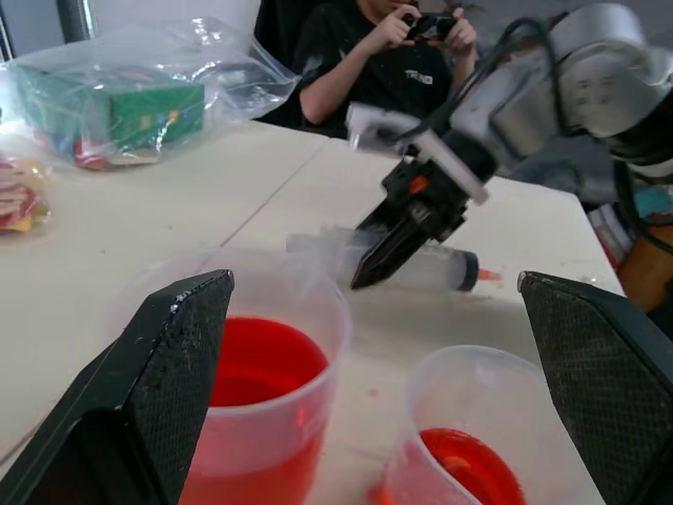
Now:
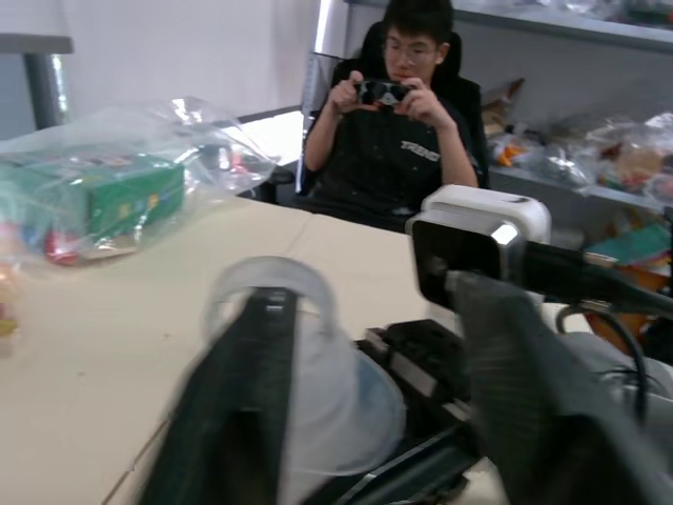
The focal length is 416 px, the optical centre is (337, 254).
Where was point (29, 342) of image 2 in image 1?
[60, 226]
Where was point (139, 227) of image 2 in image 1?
[160, 139]
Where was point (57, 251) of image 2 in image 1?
[84, 154]
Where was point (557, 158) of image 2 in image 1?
hidden
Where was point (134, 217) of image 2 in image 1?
[155, 128]
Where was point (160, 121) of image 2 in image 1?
[179, 40]
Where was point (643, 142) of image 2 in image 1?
out of view
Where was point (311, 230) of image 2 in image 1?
[327, 152]
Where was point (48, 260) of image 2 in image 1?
[77, 165]
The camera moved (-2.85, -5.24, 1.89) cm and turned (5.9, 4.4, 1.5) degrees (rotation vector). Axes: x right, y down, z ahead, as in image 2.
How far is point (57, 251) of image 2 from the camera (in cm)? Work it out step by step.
Match in image 1: (84, 154)
Lens distortion: small
With the camera's turn undone = (84, 154) rotated by (-5.9, -4.4, -1.5) degrees = (41, 202)
Disparity in y = 202 - 251 = -49 px
Pixels from centre = 202 - 254 = -52 px
Depth = (focal length * move down - pixels from centre * move ahead) / disparity = (416 * (-5.24) - (-52) * 1.89) / (-49) = (-2179.84 - (-98.28)) / (-49) = -2081.56 / (-49) = 42.5 cm
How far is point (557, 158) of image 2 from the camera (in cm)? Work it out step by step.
Match in image 1: hidden, so can't triangulate
Depth: about 139.5 cm
